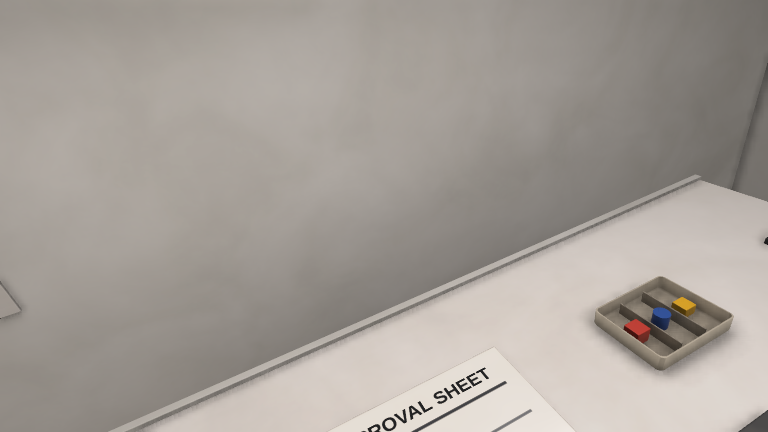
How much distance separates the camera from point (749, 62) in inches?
66.09

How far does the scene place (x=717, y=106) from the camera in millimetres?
1708

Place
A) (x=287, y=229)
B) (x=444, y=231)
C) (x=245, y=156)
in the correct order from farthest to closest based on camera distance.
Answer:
(x=444, y=231), (x=287, y=229), (x=245, y=156)

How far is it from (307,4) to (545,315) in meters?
0.835

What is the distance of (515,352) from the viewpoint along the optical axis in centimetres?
78.5

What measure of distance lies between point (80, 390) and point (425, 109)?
1.156m

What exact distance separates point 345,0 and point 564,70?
2.406 feet

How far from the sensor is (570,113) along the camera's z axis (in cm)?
139.1

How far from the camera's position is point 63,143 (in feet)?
2.794

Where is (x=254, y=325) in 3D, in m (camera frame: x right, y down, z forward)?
(-0.372, 0.314, 1.213)

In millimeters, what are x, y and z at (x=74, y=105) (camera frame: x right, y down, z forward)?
(-611, -218, 834)

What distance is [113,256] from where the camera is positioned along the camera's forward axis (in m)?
0.978

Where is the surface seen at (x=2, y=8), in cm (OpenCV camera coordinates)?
(-66.5, -36.2, 73.7)

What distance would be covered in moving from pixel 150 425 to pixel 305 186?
610 mm

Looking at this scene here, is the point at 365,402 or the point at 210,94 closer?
the point at 365,402

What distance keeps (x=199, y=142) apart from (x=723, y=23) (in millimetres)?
1814

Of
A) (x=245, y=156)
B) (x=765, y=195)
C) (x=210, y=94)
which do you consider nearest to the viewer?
(x=210, y=94)

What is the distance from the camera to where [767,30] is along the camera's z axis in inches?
64.74

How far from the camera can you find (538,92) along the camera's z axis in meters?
1.300

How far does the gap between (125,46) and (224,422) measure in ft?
2.425

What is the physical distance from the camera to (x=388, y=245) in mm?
1298

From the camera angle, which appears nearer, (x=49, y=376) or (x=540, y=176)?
(x=49, y=376)

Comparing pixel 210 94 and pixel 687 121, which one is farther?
pixel 687 121
